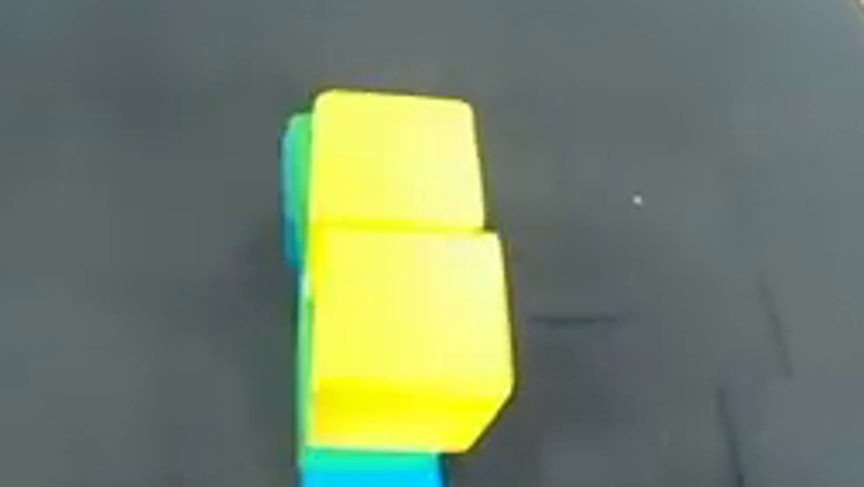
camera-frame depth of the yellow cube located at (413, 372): 10.8 cm
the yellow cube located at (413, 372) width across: 3.0 cm
